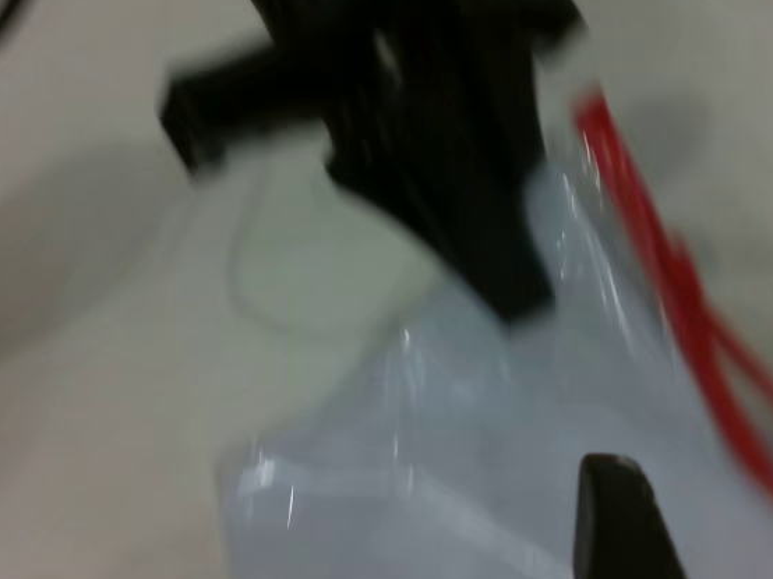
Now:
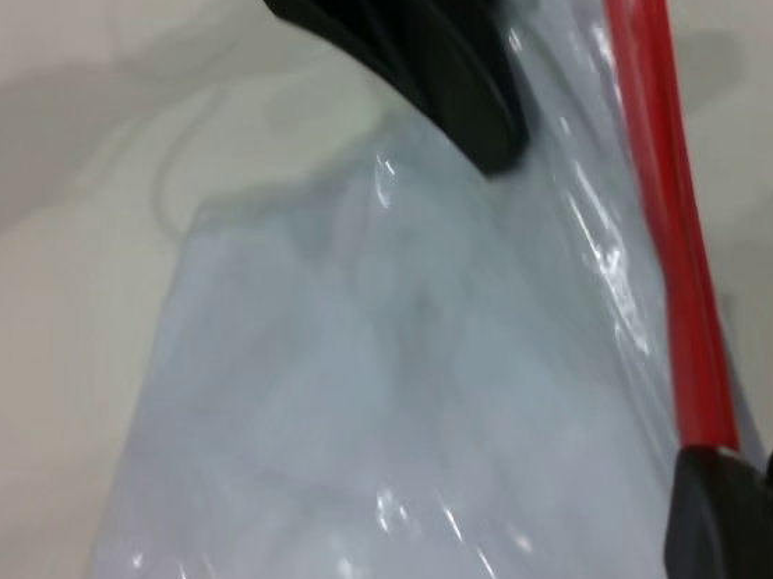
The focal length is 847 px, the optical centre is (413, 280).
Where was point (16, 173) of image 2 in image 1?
[103, 282]
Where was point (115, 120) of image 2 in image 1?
[190, 231]
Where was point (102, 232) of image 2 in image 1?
[193, 338]
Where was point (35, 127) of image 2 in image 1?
[115, 237]
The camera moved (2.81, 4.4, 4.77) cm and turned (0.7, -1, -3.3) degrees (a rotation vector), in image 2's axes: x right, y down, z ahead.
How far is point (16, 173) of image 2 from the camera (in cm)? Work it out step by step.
Match in image 1: (103, 282)
Lens distortion: small
Corrected for the turn = (103, 282) rotated by (-0.7, 1, 3.3) degrees = (120, 275)
Shift in x = 120 − 16 = 104 px
Pixels from centre = 120 − 413 = -293 px
Depth = (focal length × move right − pixels from centre × move ahead) ÷ shift = (847 × 2.81 − (-293) × 4.77) ÷ 104 = (2380.07 − (-1397.61)) ÷ 104 = 3777.68 ÷ 104 = 36.3 cm
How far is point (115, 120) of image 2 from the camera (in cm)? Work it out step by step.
Match in image 1: (190, 231)
Lens distortion: small
Corrected for the turn = (190, 231) rotated by (-0.7, 1, 3.3) degrees = (209, 229)
Shift in y = 229 − 120 = 109 px
Pixels from centre = 229 − 280 = -51 px
Depth = (focal length × move down − pixels from centre × move ahead) ÷ shift = (847 × 4.4 − (-51) × 4.77) ÷ 109 = (3726.8 − (-243.27)) ÷ 109 = 3970.07 ÷ 109 = 36.4 cm
